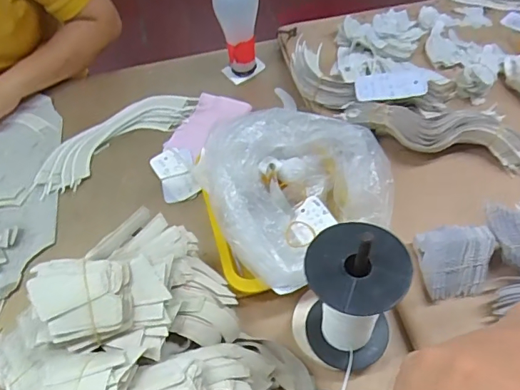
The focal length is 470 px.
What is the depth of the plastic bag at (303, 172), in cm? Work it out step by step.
Edge pixels: (224, 237), (372, 133)
Real span ≈ 23.9 cm
Span in the image = √((372 - 224)² + (237 - 133)²) = 181 px
Distance from the camera = focal length × real span / span in the image = 470 × 23.9 / 181 = 62.1 cm
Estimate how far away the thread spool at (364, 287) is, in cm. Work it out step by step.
Edge pixels: (358, 221), (358, 370)
Real span ≈ 16.3 cm
Span in the image = 370 - 221 = 149 px
Distance from the camera = focal length × real span / span in the image = 470 × 16.3 / 149 = 51.4 cm
